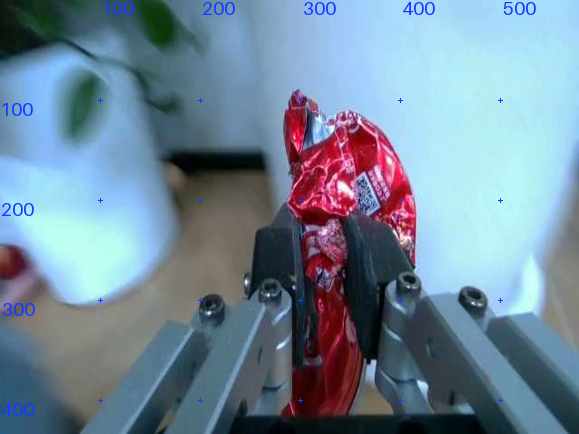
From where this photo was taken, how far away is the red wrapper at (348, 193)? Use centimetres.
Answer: 12.3
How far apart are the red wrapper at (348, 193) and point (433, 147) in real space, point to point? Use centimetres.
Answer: 15.2
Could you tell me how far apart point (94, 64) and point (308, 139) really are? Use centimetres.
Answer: 60.3
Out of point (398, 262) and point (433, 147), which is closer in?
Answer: point (398, 262)
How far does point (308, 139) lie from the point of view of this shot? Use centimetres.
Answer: 13.2
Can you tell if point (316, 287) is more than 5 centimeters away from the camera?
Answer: yes
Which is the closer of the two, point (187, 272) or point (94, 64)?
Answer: point (94, 64)
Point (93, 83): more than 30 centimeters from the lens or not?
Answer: yes
